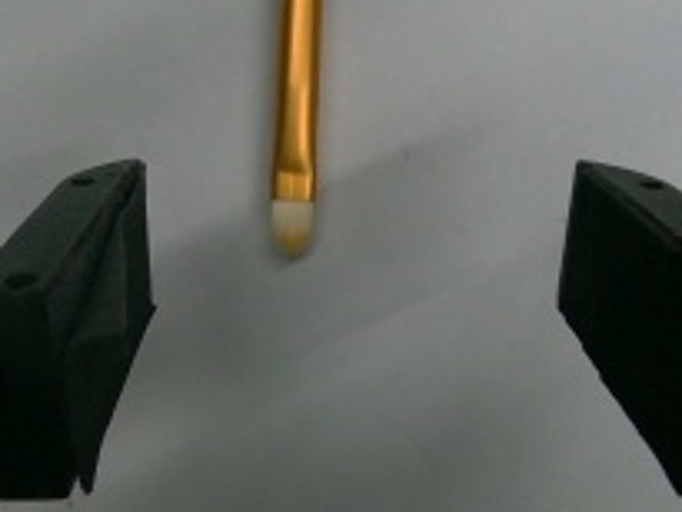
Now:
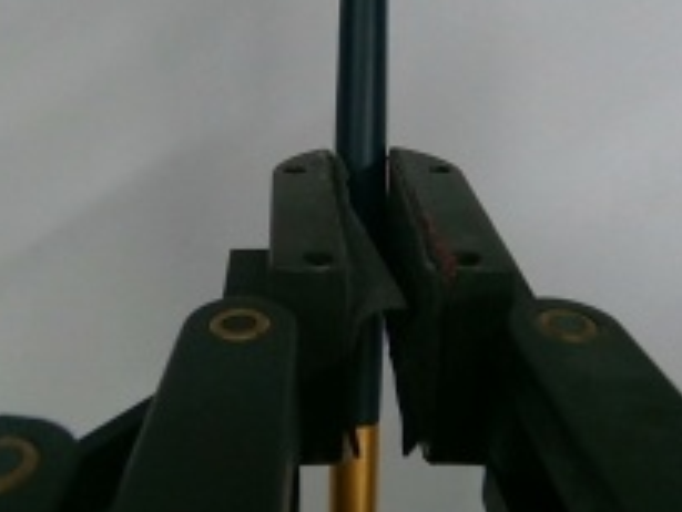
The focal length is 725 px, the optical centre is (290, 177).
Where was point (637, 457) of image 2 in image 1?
on the gripper
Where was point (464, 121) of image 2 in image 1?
out of view
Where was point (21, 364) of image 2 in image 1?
[25, 62]
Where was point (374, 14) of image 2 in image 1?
moved
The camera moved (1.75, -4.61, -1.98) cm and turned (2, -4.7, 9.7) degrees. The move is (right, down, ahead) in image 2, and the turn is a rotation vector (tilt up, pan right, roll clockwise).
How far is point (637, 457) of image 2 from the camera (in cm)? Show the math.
In image 1: it moves with the camera, so can't triangulate
Depth ≈ 5.4 cm
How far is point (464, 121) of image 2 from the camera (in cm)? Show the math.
In image 1: out of view, so can't triangulate
Depth ≈ 14.4 cm
